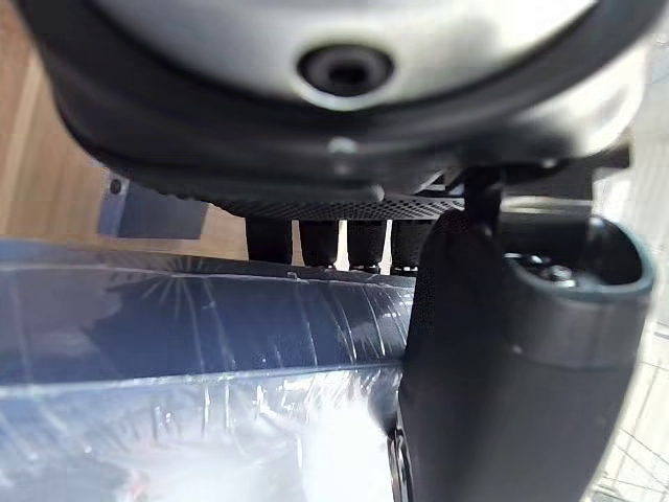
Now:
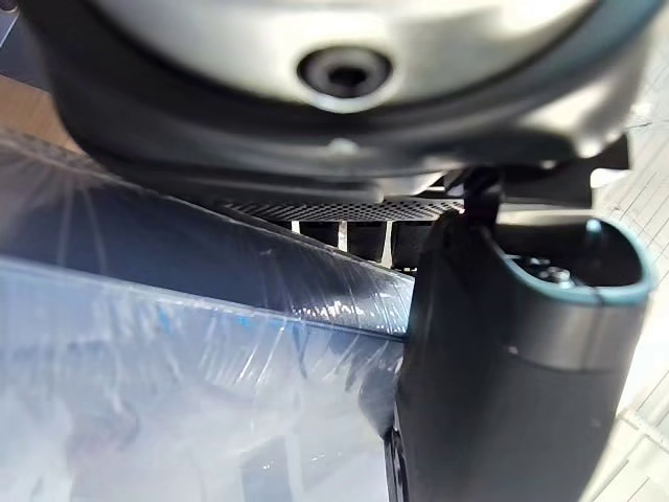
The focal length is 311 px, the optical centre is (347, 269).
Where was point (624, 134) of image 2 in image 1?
on the gripper
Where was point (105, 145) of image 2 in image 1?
on the gripper
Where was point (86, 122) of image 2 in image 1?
on the gripper
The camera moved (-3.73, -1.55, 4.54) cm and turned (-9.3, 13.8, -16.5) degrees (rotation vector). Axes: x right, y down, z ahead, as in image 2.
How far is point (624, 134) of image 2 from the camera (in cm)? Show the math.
Match in image 1: it moves with the camera, so can't triangulate
Estimated depth ≈ 4.4 cm
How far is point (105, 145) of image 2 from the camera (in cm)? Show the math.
Match in image 1: it moves with the camera, so can't triangulate
Estimated depth ≈ 4.8 cm
